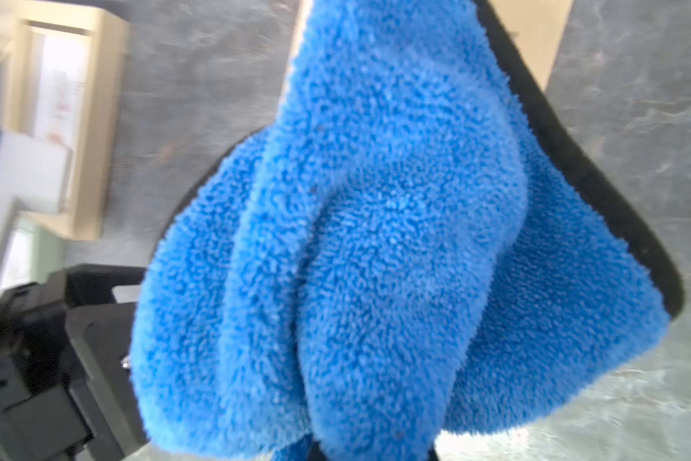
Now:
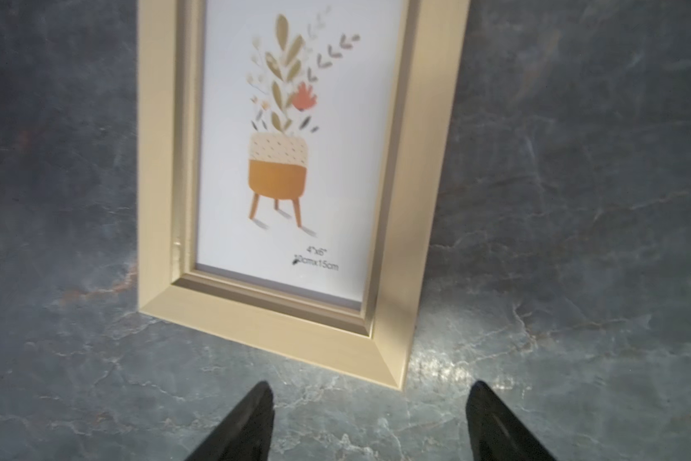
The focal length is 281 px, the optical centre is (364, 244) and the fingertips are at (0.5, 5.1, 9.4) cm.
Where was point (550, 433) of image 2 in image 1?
[567, 459]
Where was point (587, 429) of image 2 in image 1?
out of view
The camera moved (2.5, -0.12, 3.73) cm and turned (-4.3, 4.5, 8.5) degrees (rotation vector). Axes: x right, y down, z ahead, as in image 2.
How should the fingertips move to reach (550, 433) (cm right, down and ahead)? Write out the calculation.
Same point in image 1: (567, 459)
Lens distortion: small
Corrected for the turn = (567, 459) rotated by (4.3, -4.5, -8.5) degrees = (551, 390)
Shift in y = 390 - 433 = -43 px
Pixels from centre = 390 - 244 = 146 px
Depth = (focal length * move down - pixels from centre * move ahead) / shift = (281 * (-0.12) - 146 * 3.73) / (-43) = (-33.72 - 544.58) / (-43) = -578.3 / (-43) = 13.4 cm
Right of the camera: about 8.9 cm
Down from the camera: about 8.4 cm
From the fingertips = (right, down, depth) - fingertips = (8.9, 8.4, 13.4) - (0.5, 5.1, 9.4) = (8.4, 3.3, 4.0) cm
Is that point where the fingertips would close? no
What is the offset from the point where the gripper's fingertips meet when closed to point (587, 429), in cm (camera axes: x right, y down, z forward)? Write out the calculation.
Same point in image 1: out of view, so can't triangulate
Estimated depth: about 12.4 cm
Right of the camera: about 9.9 cm
Down from the camera: about 7.6 cm
From the fingertips = (right, down, depth) - fingertips = (9.9, 7.6, 12.4) - (0.5, 5.1, 9.4) = (9.4, 2.5, 3.0) cm
Is that point where the fingertips would close? no
